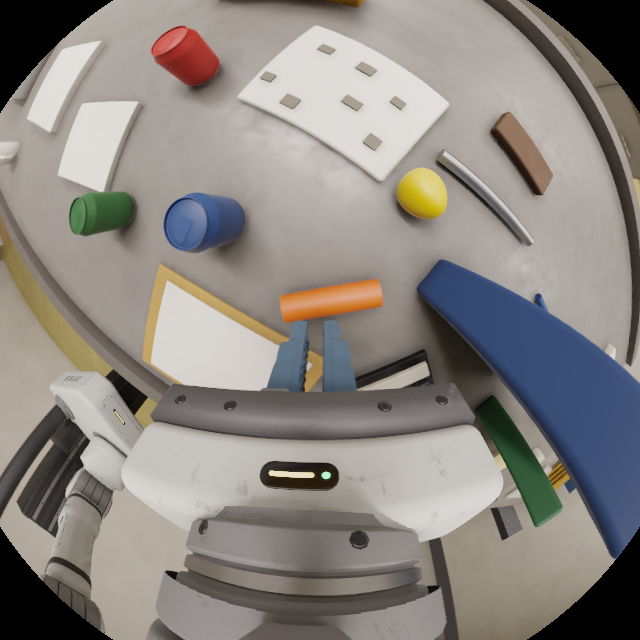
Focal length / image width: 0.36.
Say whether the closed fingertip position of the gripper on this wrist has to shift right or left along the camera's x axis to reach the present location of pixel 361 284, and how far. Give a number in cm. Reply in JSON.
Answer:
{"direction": "right", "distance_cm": 5.2}

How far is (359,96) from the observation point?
17.7 centimetres

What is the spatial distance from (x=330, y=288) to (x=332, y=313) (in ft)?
0.098

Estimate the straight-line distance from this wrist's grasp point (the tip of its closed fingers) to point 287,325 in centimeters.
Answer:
16.0

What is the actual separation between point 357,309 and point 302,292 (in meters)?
0.069

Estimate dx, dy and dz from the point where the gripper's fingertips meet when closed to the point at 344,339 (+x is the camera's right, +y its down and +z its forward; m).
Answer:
(0.038, 0.018, 0.161)

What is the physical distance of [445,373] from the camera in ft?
1.153

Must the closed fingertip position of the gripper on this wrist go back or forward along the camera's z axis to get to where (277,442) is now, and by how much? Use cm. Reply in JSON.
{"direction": "back", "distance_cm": 10.8}

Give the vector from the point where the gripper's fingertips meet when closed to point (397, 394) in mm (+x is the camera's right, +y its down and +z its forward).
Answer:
(29, 16, -92)

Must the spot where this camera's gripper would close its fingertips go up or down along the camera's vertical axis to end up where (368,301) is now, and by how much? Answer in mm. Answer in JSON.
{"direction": "up", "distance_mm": 31}

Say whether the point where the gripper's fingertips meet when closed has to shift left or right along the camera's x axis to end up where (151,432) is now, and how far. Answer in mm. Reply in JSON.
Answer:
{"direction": "left", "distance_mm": 51}

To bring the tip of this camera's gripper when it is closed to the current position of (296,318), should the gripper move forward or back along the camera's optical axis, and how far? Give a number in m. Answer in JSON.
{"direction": "forward", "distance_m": 0.113}

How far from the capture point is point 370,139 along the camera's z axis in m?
0.200

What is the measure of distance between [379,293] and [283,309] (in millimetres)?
114

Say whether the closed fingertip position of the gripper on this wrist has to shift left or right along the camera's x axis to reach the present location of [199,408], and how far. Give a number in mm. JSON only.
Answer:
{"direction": "left", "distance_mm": 38}

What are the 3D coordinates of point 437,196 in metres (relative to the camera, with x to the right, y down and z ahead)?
(0.119, -0.125, 0.189)

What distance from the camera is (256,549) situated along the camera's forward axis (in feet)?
0.079

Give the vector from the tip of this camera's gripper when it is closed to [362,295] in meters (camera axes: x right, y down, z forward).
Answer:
(0.052, -0.038, 0.097)

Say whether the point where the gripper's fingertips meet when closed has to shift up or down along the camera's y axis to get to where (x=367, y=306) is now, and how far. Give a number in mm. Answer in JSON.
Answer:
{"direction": "up", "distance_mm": 25}

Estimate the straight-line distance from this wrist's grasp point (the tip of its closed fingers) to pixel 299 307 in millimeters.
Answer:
109
